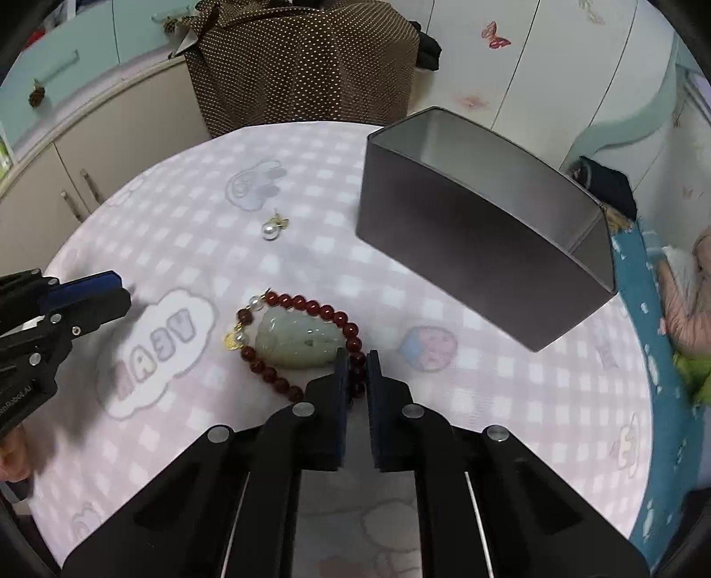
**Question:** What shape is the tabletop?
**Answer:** Round

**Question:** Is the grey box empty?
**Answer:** Yes, it looks empty

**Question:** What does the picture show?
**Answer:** A black gripper reaches over a round table with a checked cloth, where a beaded bracelet, a pale green carved piece, a pearl earring and an open grey box are lying.

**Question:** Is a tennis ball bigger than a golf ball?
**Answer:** Yes, a tennis ball is bigger than a golf ball.

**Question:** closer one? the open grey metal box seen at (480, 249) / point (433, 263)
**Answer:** the open grey metal box seen at (480, 249)

